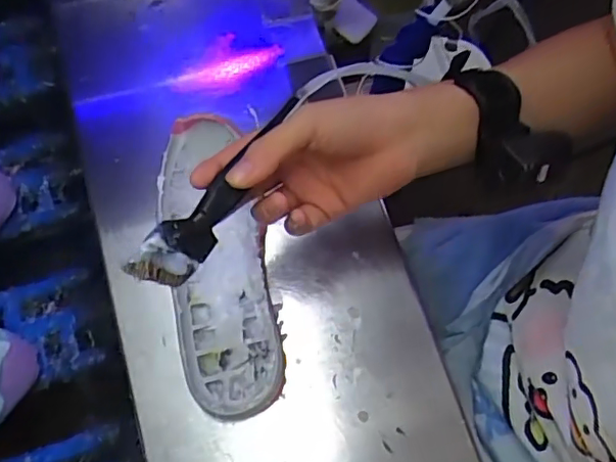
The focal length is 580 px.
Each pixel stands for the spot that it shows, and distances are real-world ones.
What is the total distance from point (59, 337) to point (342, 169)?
306 millimetres

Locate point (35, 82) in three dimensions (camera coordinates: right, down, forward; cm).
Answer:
(-26.7, -14.6, 57.2)

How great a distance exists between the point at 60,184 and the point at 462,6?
38.9cm

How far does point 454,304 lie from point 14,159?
0.447m

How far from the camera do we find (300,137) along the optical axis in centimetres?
33.1

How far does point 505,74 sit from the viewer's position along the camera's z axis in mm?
393

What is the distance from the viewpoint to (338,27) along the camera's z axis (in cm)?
61.6

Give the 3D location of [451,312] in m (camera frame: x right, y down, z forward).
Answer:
(0.141, 0.080, 0.575)

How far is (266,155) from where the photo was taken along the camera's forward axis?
1.069 ft

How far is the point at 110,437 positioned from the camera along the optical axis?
1.596 feet

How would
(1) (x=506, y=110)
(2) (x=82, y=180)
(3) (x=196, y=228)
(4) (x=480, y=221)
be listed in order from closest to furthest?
(3) (x=196, y=228)
(1) (x=506, y=110)
(2) (x=82, y=180)
(4) (x=480, y=221)

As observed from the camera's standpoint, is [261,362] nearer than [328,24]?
Yes

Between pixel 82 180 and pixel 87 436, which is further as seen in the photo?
pixel 82 180

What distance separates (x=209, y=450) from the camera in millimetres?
443

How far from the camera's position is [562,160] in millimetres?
403

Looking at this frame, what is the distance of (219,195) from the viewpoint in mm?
331

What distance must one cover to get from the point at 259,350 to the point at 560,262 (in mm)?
255

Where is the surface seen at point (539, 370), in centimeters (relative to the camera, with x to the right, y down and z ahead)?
(17.7, 10.6, 44.5)

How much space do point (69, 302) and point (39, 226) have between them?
3.16 inches

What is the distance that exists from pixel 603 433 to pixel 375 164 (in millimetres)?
209

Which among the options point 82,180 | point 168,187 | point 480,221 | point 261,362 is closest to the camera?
point 261,362

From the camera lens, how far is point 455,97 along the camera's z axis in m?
0.367

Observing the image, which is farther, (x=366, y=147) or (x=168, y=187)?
(x=168, y=187)
